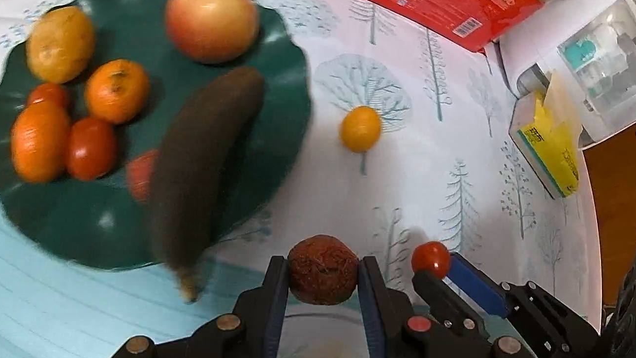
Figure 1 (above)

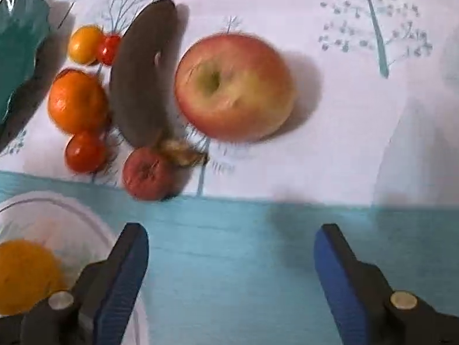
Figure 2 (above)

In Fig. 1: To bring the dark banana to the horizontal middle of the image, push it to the right.
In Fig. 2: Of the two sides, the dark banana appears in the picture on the left.
